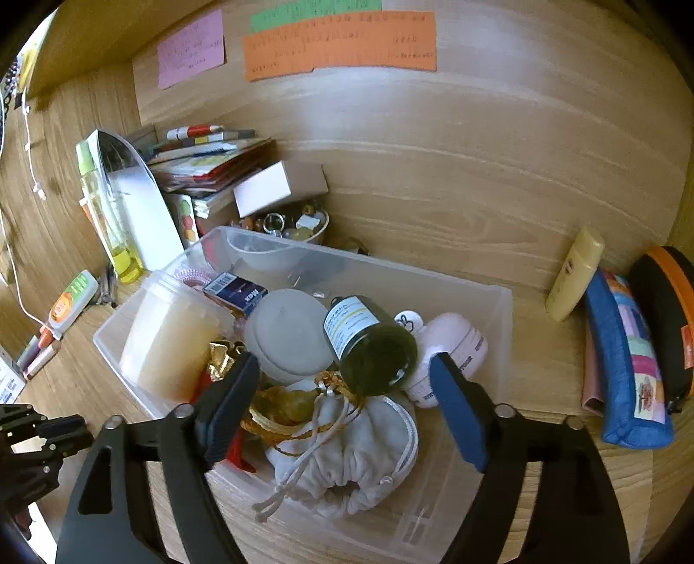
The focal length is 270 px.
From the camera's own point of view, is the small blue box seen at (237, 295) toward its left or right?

left

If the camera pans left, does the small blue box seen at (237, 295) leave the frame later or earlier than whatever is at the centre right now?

later

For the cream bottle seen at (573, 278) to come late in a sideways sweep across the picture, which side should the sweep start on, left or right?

left

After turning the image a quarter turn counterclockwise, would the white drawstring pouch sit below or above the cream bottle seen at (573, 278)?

below

